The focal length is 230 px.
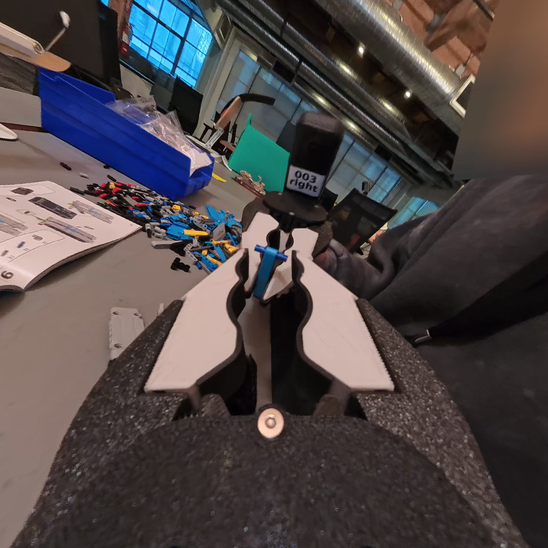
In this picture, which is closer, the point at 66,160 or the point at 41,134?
the point at 66,160

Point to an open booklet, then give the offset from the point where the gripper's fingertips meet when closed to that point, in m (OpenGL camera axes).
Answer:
(53,225), offset (-0.236, 0.037, -0.094)

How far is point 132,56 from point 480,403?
6550mm

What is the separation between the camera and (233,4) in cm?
438.1

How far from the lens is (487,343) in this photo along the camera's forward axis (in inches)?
6.85

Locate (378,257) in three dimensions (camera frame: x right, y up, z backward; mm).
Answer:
(186, 30, -410)

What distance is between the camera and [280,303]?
371 millimetres

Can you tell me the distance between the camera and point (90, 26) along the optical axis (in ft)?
1.241

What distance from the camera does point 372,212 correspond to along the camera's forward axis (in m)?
1.349

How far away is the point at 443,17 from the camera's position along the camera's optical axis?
297.0 cm

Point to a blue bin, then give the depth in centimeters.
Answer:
(118, 134), 43.7 centimeters

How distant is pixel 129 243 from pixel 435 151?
6102 mm

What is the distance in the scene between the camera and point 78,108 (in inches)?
16.48

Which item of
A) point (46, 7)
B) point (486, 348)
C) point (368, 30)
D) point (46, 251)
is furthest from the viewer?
point (368, 30)

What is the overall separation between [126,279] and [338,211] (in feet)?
4.897

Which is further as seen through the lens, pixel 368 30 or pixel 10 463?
pixel 368 30

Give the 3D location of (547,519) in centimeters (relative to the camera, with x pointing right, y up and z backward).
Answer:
(13.6, -12.2, -11.4)

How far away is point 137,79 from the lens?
13.118 feet

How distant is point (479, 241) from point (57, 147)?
2.107ft

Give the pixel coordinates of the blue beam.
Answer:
(265,272)
